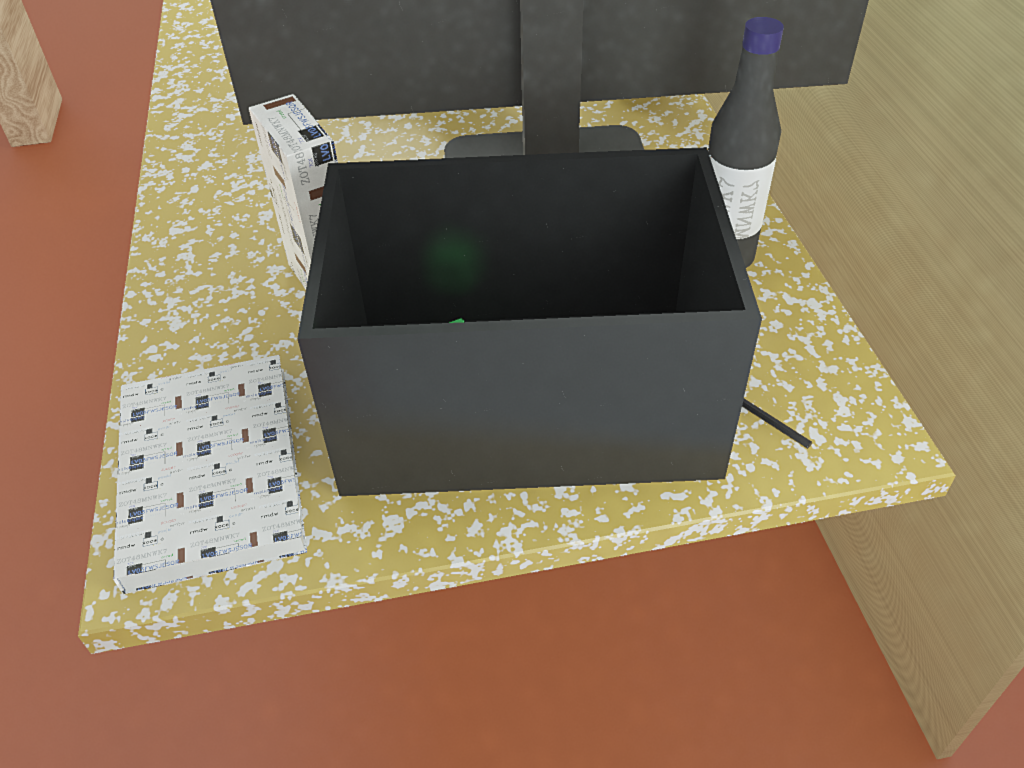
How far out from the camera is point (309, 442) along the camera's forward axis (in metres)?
0.763

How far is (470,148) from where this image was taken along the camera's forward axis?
1035mm

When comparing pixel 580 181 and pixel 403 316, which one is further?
pixel 403 316

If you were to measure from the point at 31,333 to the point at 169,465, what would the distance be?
127.8 centimetres

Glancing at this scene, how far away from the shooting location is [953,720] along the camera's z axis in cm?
114.9

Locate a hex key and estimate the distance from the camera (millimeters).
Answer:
(776, 424), 756 millimeters

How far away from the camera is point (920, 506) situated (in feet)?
3.760

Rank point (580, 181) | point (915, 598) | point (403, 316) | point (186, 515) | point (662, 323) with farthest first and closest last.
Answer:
point (915, 598), point (403, 316), point (580, 181), point (186, 515), point (662, 323)

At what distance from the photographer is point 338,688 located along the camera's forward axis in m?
1.292

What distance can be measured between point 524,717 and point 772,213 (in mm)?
736

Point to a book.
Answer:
[205,475]

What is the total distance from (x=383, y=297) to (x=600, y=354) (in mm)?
277

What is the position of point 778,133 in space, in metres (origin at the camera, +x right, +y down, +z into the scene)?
(0.229, -0.215, 0.802)

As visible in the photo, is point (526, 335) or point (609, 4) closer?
point (526, 335)

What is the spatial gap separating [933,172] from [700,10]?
0.331 meters

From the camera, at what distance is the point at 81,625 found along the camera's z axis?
0.654 m

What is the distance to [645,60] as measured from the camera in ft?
2.994

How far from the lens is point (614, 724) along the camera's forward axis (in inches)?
49.10

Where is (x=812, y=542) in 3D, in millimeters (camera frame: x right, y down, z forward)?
(462, 243, 1434)
